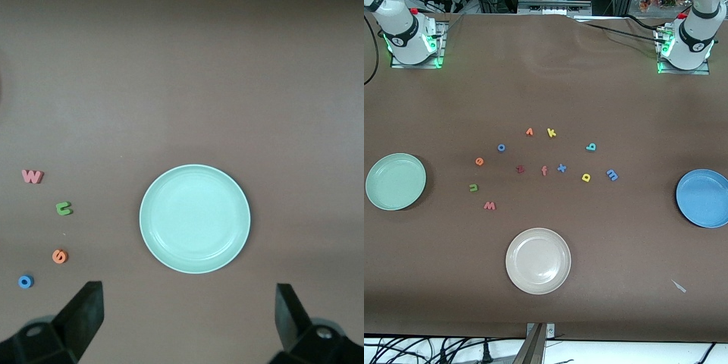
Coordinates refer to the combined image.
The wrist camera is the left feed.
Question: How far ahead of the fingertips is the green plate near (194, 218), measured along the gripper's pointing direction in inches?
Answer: Close to 14.8 inches.

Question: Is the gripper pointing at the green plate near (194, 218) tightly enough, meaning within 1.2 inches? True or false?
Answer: False.

